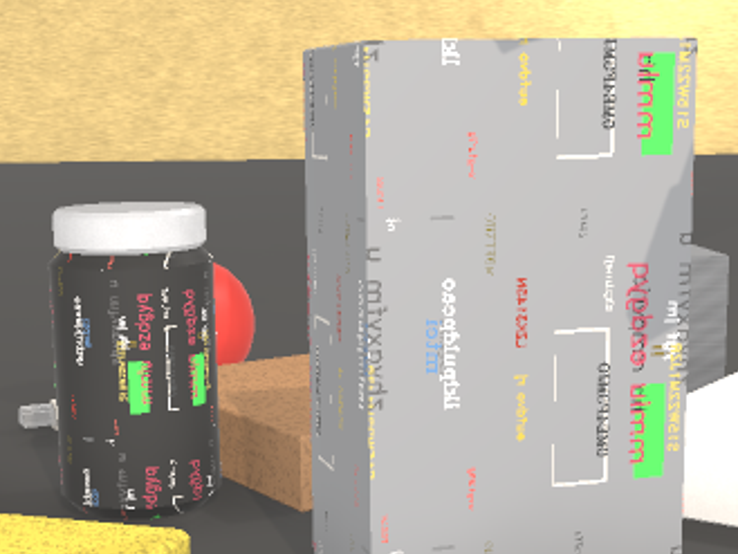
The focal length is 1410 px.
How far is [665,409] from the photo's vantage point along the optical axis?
0.410 metres

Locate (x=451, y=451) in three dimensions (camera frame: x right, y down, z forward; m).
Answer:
(0.023, 0.049, 0.392)

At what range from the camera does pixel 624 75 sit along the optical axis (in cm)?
39.4

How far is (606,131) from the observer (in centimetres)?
39.4

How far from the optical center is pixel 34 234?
5.489 feet

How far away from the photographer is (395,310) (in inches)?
15.05

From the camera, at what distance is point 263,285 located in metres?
1.177

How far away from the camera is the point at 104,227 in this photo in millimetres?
503

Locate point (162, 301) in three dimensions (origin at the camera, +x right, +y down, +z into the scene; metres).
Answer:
(-0.074, 0.009, 0.508)

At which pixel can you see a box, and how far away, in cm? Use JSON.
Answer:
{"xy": [496, 326], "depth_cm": 39.1}

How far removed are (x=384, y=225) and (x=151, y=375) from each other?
0.162 m

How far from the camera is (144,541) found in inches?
16.13
